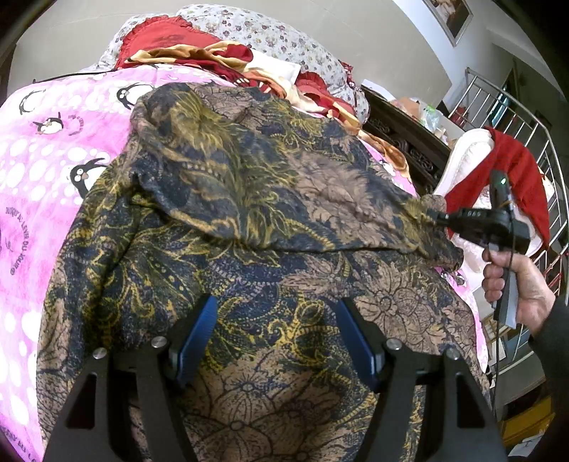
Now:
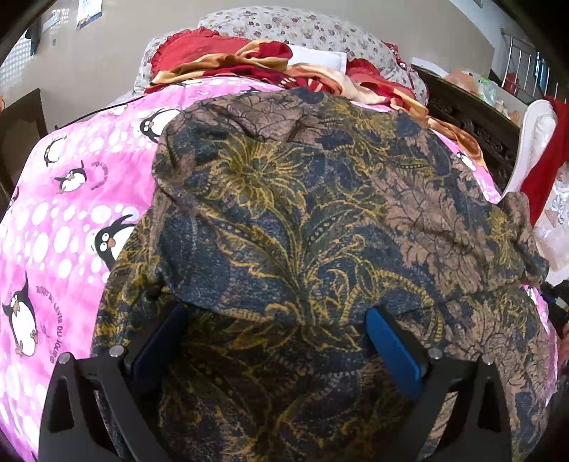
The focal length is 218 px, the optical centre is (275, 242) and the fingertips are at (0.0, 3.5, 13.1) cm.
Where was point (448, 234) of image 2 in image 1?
[350, 204]
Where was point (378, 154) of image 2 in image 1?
[304, 145]
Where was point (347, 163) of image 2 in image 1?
[270, 143]
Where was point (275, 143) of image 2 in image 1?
[226, 117]
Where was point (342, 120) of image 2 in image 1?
[281, 116]
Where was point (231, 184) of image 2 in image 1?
[186, 132]
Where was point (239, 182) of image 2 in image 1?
[193, 129]
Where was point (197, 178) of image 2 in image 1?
[164, 129]
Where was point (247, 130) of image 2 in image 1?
[206, 107]
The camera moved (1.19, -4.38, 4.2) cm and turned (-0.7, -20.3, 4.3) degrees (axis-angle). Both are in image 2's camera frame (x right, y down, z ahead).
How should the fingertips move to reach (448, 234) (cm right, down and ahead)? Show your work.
In image 1: (350, 204)
Lens distortion: large, but it has little effect on this depth
Corrected for the turn = (350, 204) rotated by (0.7, 20.3, -4.3) degrees = (449, 183)
Parallax in y = 183 - 234 = -51 px
Pixels from centre = 183 - 242 = -59 px
Depth = (focal length * move down - pixels from centre * move ahead) / parallax = (218 * (-4.38) - (-59) * 4.2) / (-51) = (-954.84 - (-247.8)) / (-51) = -707.04 / (-51) = 13.9 cm
Right of the camera: about 14.4 cm
Down from the camera: about -0.7 cm
Offset = (right, down, depth) - fingertips = (14.4, -0.7, 13.9) - (0.0, 3.5, 13.1) = (14.4, -4.2, 0.8) cm
Between the fingers? no
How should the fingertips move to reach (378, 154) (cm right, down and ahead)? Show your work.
In image 1: (304, 145)
Lens distortion: too large to triangulate
Estimated depth: about 18.7 cm
Right of the camera: about 10.3 cm
Down from the camera: about -8.8 cm
Offset = (right, down, depth) - fingertips = (10.3, -8.8, 18.7) - (0.0, 3.5, 13.1) = (10.3, -12.3, 5.6) cm
Between the fingers? no
